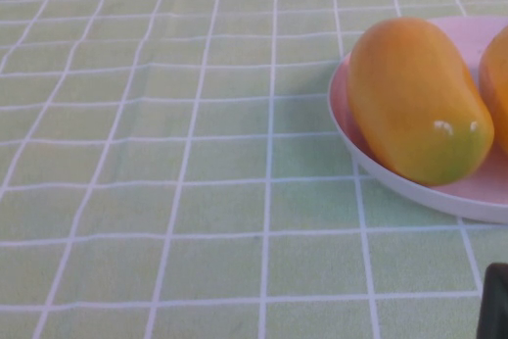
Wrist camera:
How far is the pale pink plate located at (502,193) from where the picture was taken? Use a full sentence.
In this image, the depth of the pale pink plate located at (502,193) is roughly 30.2 cm.

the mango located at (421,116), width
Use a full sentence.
The width across the mango located at (421,116) works out to 6.0 cm.

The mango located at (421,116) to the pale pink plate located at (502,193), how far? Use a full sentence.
Taking depth into account, the mango located at (421,116) and the pale pink plate located at (502,193) are 6.7 cm apart.

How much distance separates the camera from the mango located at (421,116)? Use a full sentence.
The distance between the lens and the mango located at (421,116) is 27.2 cm.

